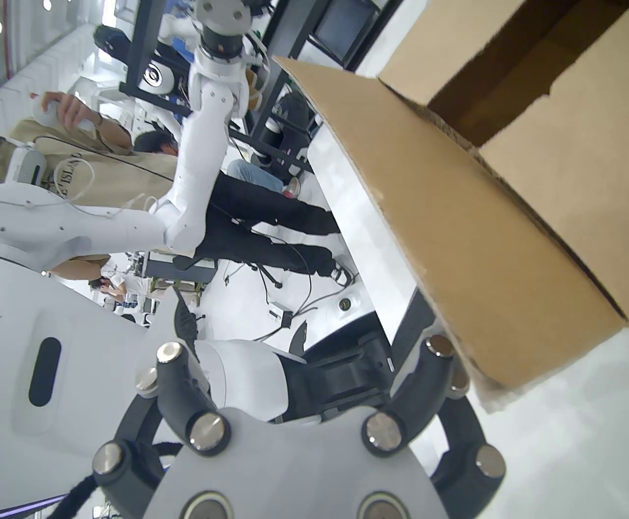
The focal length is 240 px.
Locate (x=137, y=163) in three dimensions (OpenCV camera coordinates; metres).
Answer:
(-0.535, -0.310, 0.728)

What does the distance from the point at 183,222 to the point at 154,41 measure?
0.46 meters

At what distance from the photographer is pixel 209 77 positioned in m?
0.36

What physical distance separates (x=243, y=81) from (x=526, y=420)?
2.017ft

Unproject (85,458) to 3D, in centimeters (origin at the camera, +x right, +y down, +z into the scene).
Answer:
(-23.7, 21.3, 23.5)

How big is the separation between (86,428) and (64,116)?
795 millimetres

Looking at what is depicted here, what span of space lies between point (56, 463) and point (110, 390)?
8.0 cm

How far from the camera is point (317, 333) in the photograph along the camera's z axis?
0.91 metres

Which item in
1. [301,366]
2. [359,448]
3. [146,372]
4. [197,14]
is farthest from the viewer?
[301,366]

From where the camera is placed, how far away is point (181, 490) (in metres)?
0.05

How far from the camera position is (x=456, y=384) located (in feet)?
0.24

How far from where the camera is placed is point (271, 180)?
1.43 meters

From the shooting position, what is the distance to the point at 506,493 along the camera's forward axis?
0.763 ft

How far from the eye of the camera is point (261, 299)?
72.83 inches

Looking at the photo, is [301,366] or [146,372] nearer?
[146,372]

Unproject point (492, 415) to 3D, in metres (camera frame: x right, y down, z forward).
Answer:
(0.218, 0.180, 0.260)

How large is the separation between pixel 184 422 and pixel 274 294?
1.70 metres

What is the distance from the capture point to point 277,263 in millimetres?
1043

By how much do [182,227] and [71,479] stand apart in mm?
422

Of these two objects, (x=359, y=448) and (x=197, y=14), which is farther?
(x=197, y=14)

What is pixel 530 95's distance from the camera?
25.0 cm

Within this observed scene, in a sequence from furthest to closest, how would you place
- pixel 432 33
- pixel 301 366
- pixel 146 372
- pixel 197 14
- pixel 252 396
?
pixel 301 366, pixel 252 396, pixel 197 14, pixel 432 33, pixel 146 372

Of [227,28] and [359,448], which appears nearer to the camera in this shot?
[359,448]
